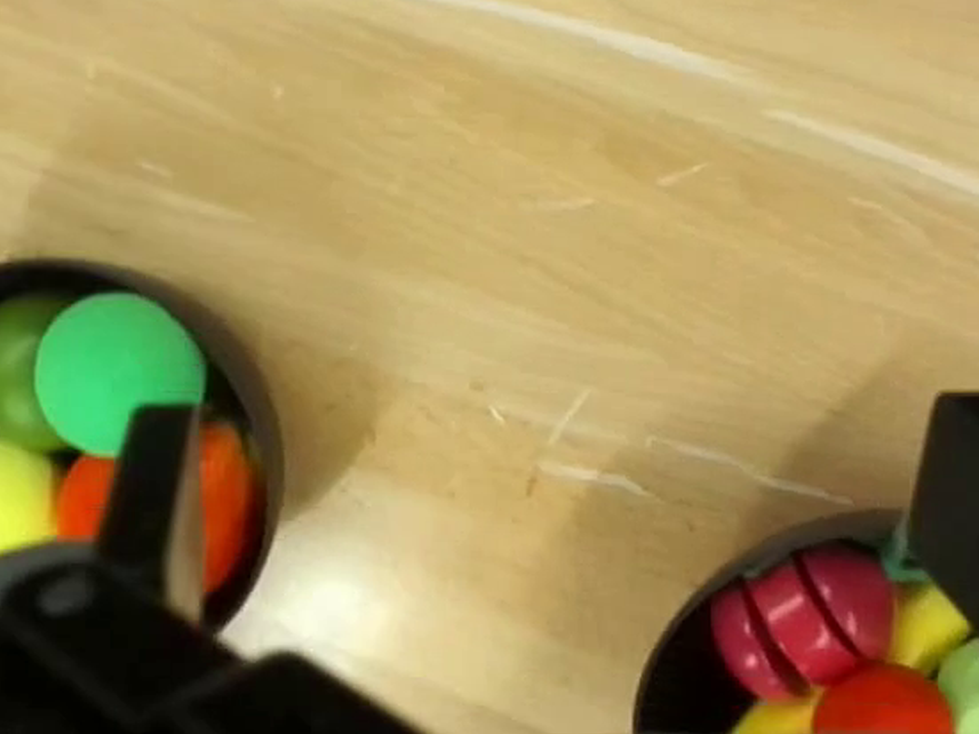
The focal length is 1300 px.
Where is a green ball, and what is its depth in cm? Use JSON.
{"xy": [121, 359], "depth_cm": 44.8}
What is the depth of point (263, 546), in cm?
51.1
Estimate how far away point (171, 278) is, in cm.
54.2
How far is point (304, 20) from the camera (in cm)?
48.9
